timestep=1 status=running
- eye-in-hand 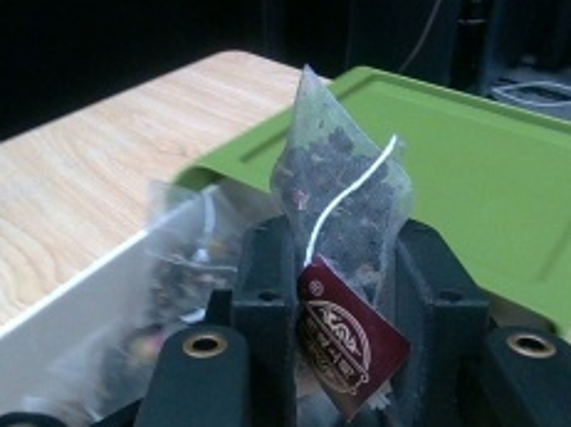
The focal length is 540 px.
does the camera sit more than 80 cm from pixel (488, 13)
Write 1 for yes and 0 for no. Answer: 1
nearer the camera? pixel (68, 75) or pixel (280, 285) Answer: pixel (280, 285)
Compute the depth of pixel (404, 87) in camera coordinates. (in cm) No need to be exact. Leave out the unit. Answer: 27
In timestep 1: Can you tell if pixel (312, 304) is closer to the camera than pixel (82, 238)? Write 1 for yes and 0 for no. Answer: 1
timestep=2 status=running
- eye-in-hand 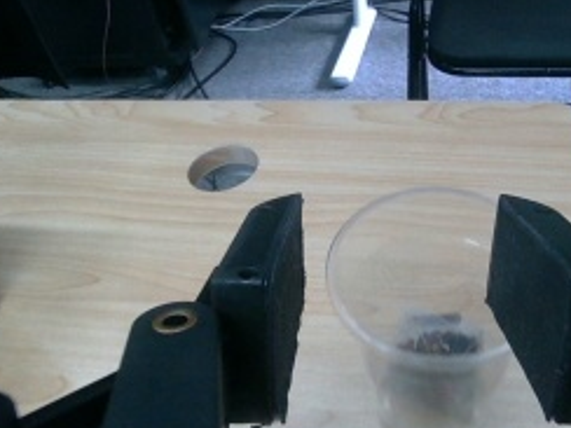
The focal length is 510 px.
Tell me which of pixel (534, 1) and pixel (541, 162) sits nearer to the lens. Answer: pixel (541, 162)
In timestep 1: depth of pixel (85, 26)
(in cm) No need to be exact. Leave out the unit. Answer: 104
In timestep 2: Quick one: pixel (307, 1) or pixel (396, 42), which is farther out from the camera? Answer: pixel (307, 1)
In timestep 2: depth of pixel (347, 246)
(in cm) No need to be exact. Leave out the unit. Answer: 17
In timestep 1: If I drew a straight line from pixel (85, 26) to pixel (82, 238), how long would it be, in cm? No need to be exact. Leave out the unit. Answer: 80
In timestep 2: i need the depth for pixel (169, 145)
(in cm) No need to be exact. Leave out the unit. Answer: 40
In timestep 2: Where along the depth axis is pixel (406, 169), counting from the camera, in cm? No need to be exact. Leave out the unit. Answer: 33
